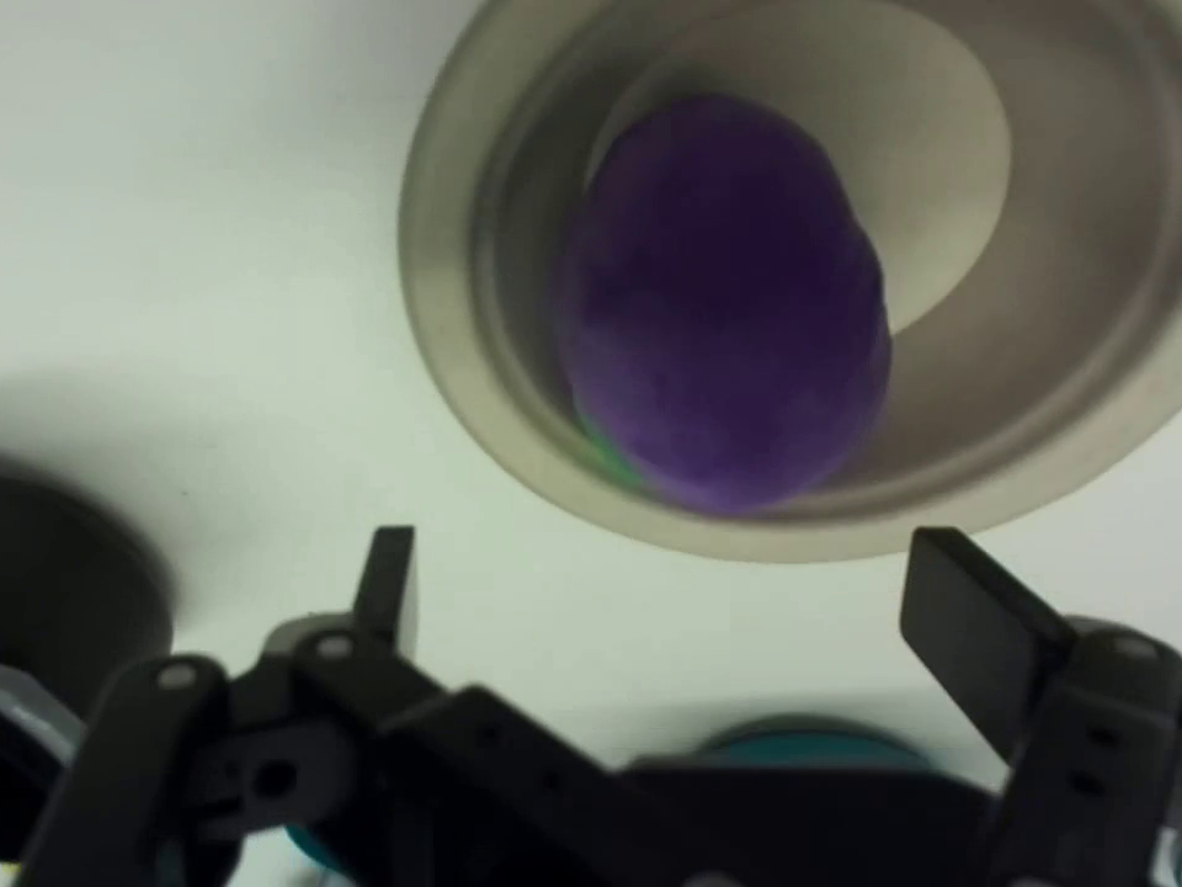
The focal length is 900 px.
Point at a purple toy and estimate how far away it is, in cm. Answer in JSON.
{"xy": [723, 328], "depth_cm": 15.1}
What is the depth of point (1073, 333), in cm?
18.4
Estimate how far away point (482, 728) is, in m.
0.093
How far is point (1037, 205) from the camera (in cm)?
18.2
